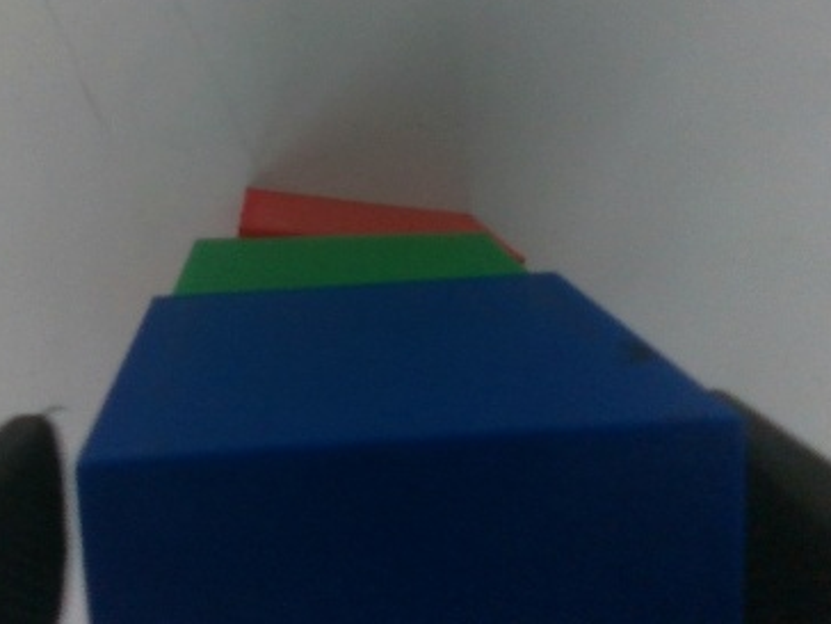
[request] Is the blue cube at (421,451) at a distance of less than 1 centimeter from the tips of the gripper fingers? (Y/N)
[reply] N
